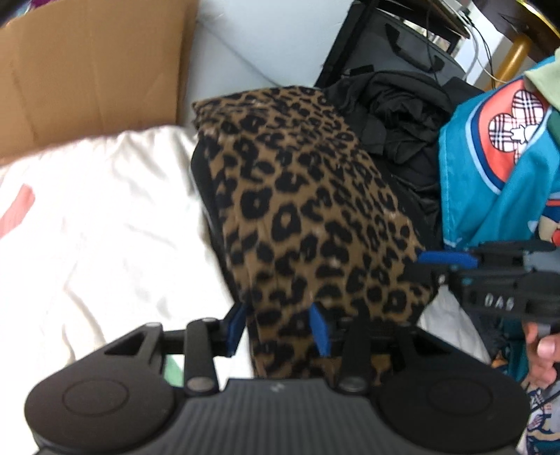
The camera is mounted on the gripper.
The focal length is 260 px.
- Tell me the distance from the viewpoint to point (394,301).
- Depth: 0.187 m.
- checking depth order, point (455,269) or point (435,72) nearer the camera?
- Point (455,269), I think.
- Measure how far point (370,284) and point (226,222) are from each other.
- About 0.116 m.
- Tell me the distance between the camera and point (175,301).
- Point (175,301) sits about 0.188 m away.
